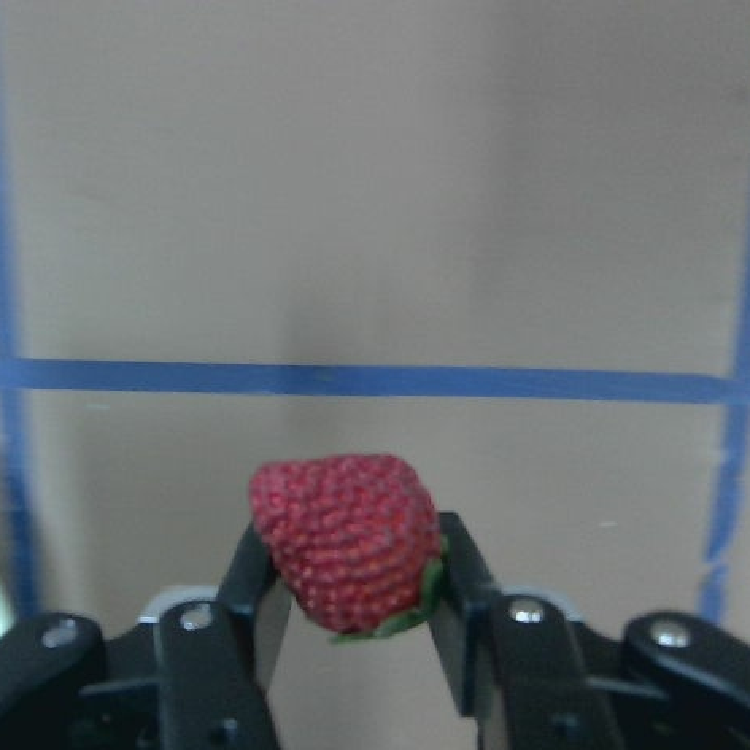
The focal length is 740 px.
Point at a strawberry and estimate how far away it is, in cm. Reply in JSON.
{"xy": [345, 525], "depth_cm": 13.0}
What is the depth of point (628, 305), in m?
0.236
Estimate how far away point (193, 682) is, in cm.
9.4
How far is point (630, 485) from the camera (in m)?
0.250
